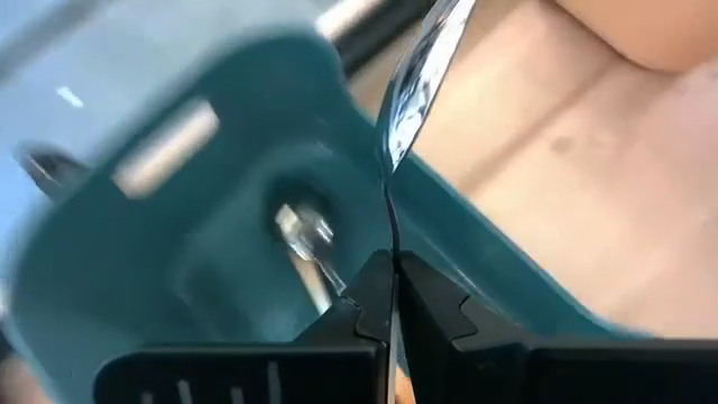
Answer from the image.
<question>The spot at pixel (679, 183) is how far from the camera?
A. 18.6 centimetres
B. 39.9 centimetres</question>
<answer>A. 18.6 centimetres</answer>
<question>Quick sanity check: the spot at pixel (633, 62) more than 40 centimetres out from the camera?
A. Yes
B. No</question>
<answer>B. No</answer>
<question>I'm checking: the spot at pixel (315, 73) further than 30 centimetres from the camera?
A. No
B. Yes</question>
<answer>A. No</answer>
